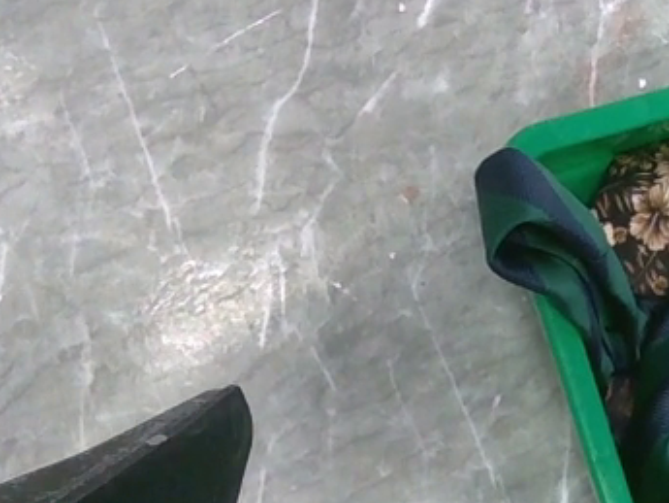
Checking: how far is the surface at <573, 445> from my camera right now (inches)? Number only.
13.9

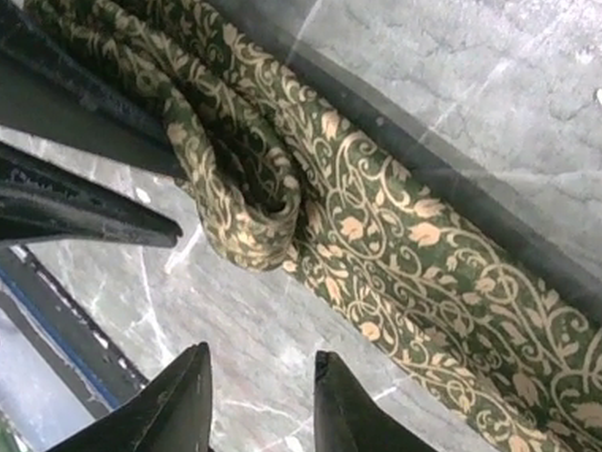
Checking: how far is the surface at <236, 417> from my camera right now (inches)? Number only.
11.0

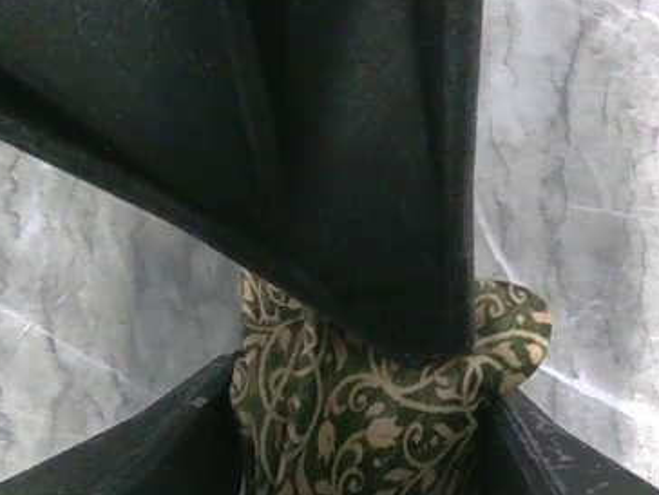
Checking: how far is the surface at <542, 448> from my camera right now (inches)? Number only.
3.8

